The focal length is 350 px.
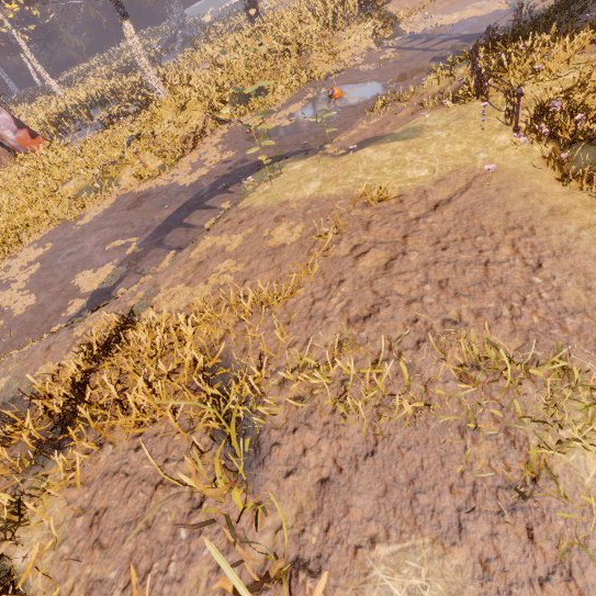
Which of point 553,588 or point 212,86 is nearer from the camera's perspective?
point 553,588

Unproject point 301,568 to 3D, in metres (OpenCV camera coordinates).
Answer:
(0.03, 2.29, 3.13)

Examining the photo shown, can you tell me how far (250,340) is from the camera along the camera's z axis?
4.90 metres

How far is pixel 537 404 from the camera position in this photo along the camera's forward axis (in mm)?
3412

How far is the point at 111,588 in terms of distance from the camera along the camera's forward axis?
3.49m

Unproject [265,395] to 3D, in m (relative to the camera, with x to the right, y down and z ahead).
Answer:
(-0.40, 1.20, 4.44)

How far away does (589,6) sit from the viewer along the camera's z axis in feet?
32.6

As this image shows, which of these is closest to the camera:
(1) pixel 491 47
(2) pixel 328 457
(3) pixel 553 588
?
(3) pixel 553 588

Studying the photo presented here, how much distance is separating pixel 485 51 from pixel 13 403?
45.4 feet

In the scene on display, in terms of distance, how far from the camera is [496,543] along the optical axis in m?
2.82

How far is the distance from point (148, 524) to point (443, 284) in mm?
4471

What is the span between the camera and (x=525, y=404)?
11.3 feet

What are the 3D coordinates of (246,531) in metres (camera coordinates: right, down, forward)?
(-0.48, 2.19, 3.46)

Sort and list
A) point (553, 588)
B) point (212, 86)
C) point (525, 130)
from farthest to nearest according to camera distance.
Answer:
point (212, 86)
point (525, 130)
point (553, 588)

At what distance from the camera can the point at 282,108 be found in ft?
50.9

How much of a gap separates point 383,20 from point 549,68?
1601 centimetres

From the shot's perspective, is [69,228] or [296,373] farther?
[69,228]

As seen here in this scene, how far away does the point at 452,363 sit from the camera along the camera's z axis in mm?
3956

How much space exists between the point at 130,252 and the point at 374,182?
22.1ft

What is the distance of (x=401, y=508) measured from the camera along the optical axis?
10.4 feet

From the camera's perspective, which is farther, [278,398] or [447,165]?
[447,165]

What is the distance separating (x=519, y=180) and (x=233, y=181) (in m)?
8.01

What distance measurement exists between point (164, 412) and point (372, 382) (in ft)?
8.20
